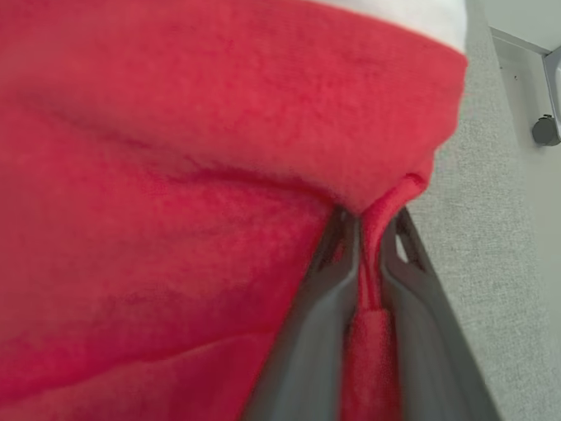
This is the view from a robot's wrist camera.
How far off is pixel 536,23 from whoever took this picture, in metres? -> ~0.655 m
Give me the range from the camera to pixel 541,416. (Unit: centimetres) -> ~17.5 cm
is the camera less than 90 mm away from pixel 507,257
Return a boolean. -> false
